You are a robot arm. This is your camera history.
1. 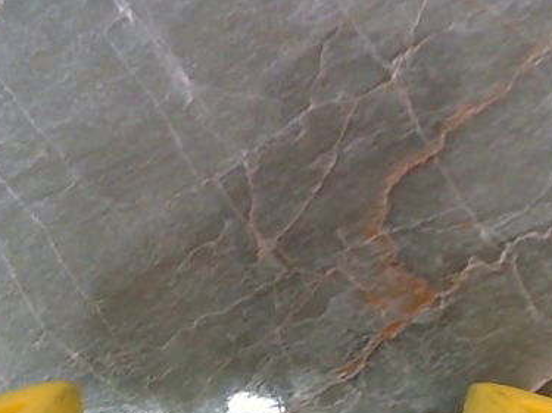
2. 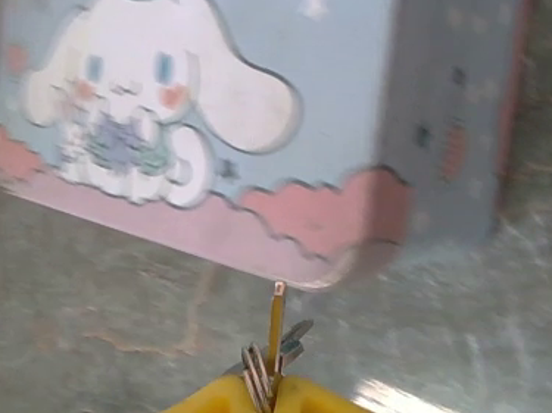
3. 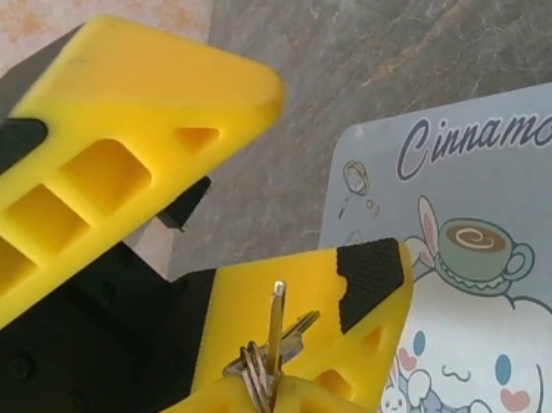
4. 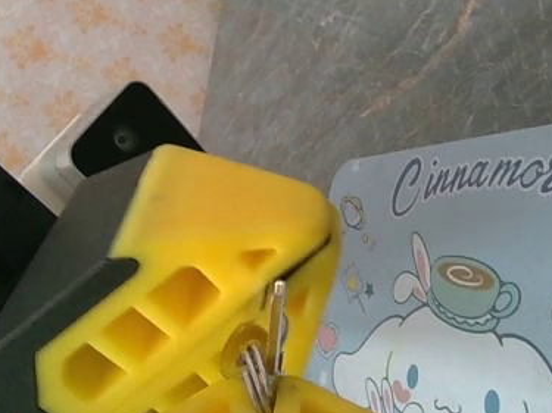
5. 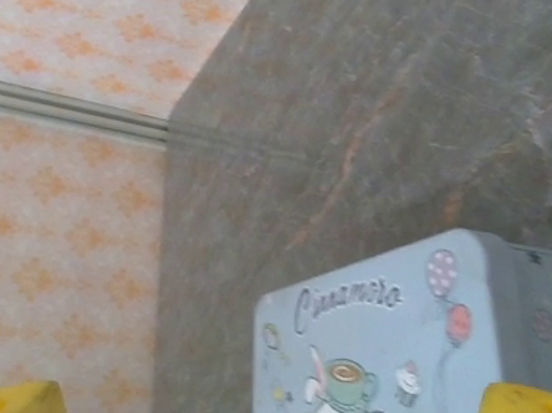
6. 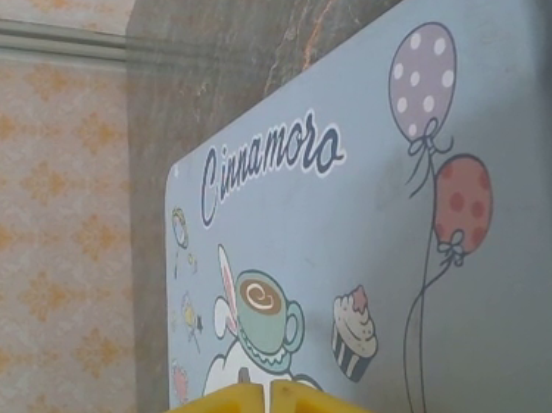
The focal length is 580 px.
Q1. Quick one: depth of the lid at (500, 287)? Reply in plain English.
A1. From the lens, the lid at (500, 287) is about 7.3 cm away.

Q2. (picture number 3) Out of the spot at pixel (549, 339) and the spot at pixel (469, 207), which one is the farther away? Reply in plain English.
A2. Looking at the spot at pixel (549, 339) and the spot at pixel (469, 207), the one further back is the spot at pixel (469, 207).

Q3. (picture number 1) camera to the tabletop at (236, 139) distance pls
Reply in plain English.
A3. Along the camera's viewing axis, the tabletop at (236, 139) is 9.2 cm out.

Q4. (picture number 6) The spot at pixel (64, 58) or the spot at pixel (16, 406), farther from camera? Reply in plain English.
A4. Of the spot at pixel (64, 58) and the spot at pixel (16, 406), the more remote from the camera is the spot at pixel (64, 58).

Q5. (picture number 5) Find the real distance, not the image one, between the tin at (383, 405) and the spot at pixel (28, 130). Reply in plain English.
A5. The estimated distance from the spot at pixel (28, 130) to the tin at (383, 405) is 76.8 cm.

